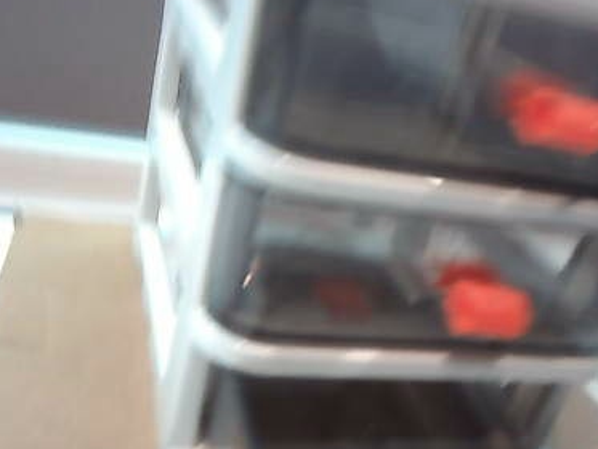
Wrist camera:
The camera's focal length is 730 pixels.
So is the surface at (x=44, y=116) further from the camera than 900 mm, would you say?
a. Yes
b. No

b

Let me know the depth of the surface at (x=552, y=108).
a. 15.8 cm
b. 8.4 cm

a

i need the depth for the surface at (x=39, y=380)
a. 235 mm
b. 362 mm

a

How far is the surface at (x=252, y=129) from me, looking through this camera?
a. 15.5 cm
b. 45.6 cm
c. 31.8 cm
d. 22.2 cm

a

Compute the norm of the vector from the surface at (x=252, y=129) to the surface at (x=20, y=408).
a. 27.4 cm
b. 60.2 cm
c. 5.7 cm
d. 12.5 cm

d

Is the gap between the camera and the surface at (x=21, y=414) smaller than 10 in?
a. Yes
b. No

a

